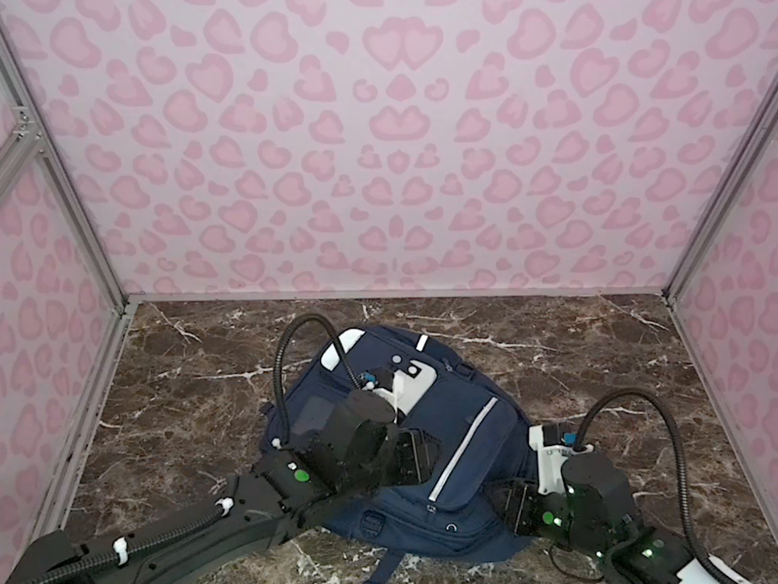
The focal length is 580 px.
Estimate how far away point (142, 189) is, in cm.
107.3
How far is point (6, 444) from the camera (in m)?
0.919
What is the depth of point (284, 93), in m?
0.943
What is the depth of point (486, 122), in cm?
98.5
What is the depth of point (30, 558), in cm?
44.3
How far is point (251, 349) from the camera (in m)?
1.149
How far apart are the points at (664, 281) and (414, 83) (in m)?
0.710
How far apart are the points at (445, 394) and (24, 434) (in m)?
0.700
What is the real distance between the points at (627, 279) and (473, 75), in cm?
58.8
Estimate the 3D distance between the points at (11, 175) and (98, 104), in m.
0.191
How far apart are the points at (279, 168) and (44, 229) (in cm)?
42.4
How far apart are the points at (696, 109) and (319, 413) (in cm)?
79.8
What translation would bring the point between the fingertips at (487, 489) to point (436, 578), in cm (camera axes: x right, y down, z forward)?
-6.9, 13.9, 2.9
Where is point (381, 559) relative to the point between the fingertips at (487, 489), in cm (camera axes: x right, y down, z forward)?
-14.9, 11.7, 4.7
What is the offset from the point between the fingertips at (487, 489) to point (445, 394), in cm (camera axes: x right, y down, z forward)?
-4.0, -12.2, 15.0
